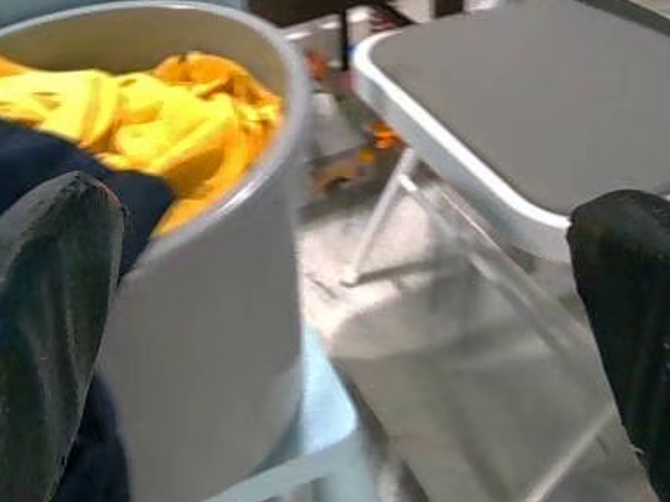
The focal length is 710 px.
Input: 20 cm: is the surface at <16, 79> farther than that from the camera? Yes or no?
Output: yes
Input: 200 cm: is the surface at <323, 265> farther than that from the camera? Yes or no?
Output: no
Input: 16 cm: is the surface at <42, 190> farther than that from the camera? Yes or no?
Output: no
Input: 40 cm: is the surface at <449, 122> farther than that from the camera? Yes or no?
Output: yes
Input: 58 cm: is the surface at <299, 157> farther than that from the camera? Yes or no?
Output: no
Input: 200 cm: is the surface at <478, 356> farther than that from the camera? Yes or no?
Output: no
